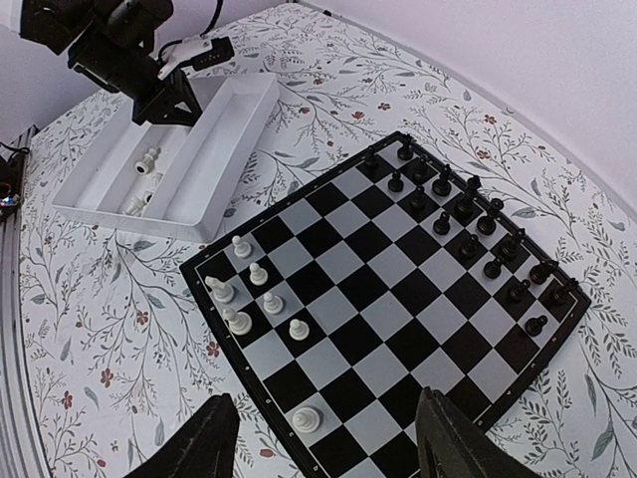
how far away is the spot at pixel (44, 261) from the spot at pixel (302, 384)
Give it in cm.
=> 38.8
From the camera, how far is the spot at pixel (133, 56)? Give it in cm.
=> 31.2
what depth is the spot at pixel (44, 261) at
Give it in cm.
=> 35.7
Let me check the distance from the spot at pixel (420, 53) to the spot at pixel (418, 265). Give it in cm.
=> 43.1
distance from camera to the spot at pixel (418, 265)? Give it in cm.
=> 28.2
is the spot at pixel (340, 156) nearer to camera compared to the spot at pixel (420, 53)
Return a boolean.
=> true
Compute the depth of the spot at pixel (234, 128) in camera coordinates. Give it in cm.
=> 43.2
Tell me the distance between the camera and the spot at pixel (302, 384). Give it in cm.
=> 24.1
